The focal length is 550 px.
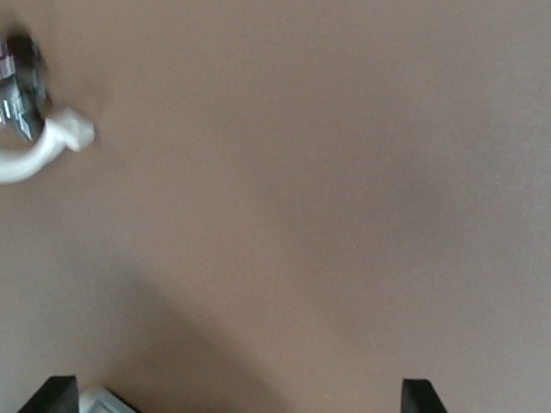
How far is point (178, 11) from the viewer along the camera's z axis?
34.4cm

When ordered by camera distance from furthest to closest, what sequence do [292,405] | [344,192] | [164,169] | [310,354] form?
[292,405] → [310,354] → [164,169] → [344,192]

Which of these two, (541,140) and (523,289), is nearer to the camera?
(541,140)

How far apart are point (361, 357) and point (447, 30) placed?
11.33 inches

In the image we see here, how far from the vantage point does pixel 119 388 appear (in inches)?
23.50

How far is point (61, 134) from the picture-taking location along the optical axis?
0.39 m

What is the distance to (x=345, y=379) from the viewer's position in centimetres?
50.1

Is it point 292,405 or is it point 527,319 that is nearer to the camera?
point 527,319

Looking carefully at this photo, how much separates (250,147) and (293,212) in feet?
0.20

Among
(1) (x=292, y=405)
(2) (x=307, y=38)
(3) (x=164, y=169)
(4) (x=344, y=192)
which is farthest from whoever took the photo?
(1) (x=292, y=405)

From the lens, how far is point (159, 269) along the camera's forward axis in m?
0.48

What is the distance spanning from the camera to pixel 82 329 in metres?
0.55

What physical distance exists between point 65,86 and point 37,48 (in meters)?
0.03

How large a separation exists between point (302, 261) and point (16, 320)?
1.090ft

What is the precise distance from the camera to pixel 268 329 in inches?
19.19

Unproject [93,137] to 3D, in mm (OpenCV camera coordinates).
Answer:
(-138, -53, 414)

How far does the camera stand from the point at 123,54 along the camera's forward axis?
1.211 feet

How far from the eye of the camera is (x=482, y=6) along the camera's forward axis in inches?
11.84

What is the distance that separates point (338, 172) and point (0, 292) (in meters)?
0.38

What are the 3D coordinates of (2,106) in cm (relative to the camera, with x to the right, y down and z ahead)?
(-20.0, -7.3, 39.6)

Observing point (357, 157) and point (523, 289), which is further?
point (523, 289)

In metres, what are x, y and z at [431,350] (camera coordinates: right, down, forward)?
(0.130, 0.120, 0.455)

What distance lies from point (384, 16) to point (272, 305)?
0.840 ft
